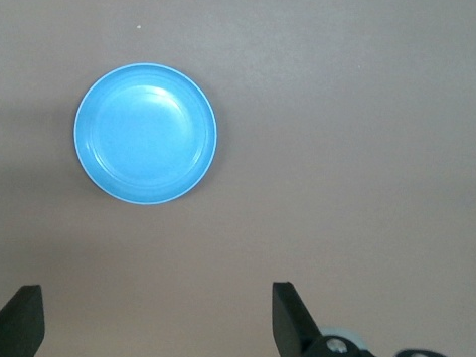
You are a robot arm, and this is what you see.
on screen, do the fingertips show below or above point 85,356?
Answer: above
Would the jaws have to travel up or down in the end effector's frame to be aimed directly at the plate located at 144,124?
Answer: up
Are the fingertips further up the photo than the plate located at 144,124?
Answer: no
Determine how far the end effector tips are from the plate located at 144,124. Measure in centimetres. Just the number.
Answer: 40.4
